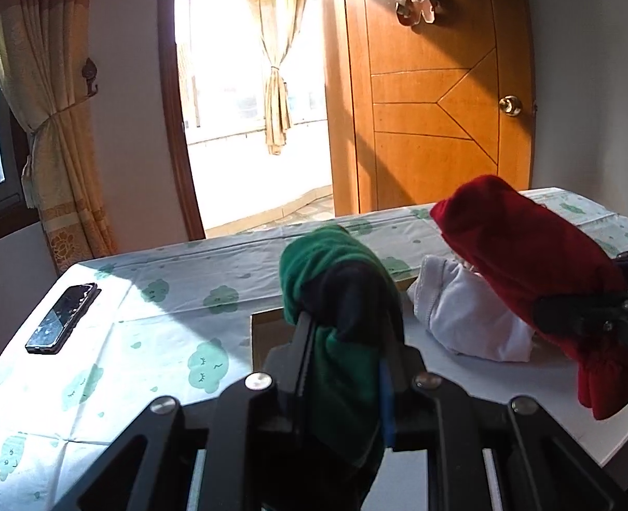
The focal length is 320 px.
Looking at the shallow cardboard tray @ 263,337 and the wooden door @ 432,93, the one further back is the wooden door.
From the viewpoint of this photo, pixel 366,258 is 12 centimeters away.
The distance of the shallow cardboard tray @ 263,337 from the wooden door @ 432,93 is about 102 centimeters.
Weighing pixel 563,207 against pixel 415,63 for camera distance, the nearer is pixel 563,207.
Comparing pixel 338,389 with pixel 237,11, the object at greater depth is pixel 237,11.
